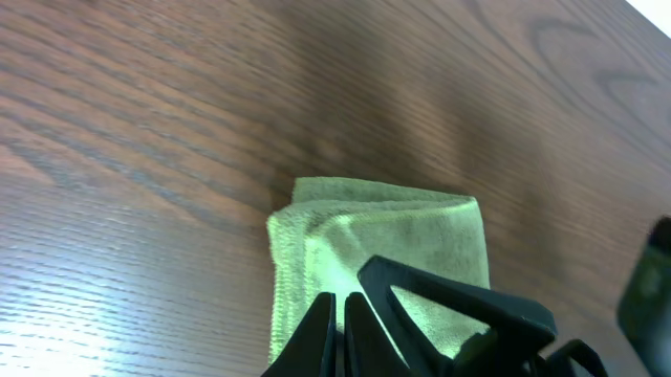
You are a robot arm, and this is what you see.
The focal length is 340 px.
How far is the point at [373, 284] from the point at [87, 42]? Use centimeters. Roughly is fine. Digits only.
19

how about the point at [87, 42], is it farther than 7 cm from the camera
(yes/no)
yes

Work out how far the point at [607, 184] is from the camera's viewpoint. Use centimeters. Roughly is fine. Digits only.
35

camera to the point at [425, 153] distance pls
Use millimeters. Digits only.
260

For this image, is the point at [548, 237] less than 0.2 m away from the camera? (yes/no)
no

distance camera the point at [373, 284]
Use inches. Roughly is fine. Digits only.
6

